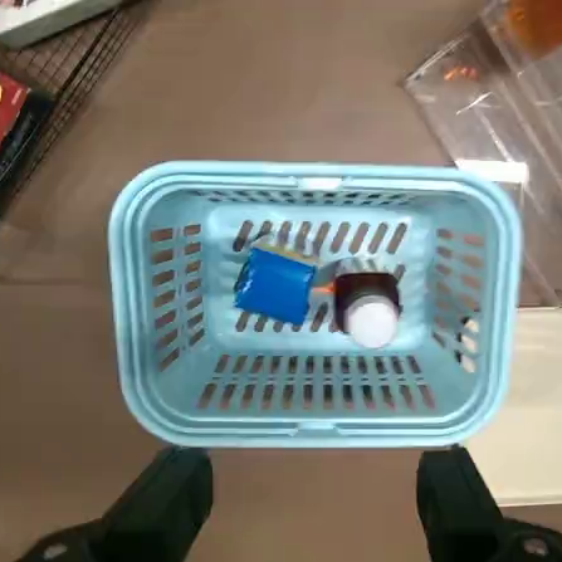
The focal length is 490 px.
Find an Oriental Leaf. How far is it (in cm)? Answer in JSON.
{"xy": [370, 312], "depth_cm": 36.9}
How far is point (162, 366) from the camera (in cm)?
43.5
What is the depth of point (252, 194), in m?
0.428
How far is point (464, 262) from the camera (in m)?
0.462
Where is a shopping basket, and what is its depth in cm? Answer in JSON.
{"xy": [141, 365], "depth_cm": 39.8}
